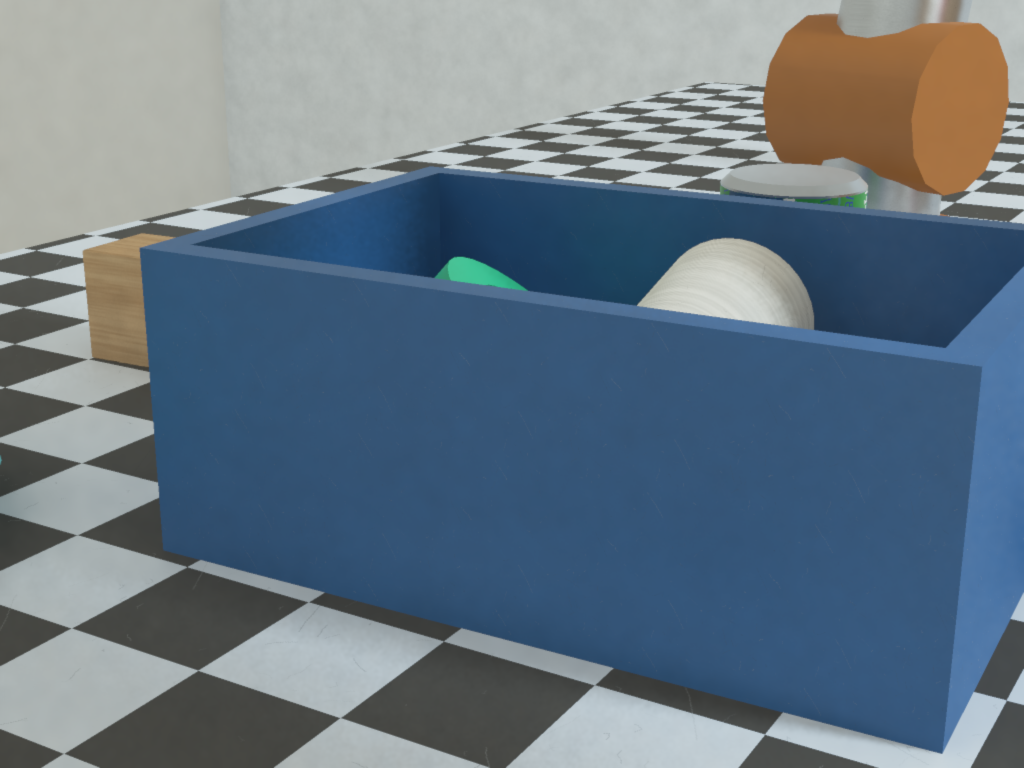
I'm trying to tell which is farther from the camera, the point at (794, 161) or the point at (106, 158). The point at (106, 158).
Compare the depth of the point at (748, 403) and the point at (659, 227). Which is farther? The point at (659, 227).
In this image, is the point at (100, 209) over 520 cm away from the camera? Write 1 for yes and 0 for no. 0
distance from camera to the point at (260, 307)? 51.8 cm.
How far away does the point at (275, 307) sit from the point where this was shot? 51.5 cm.
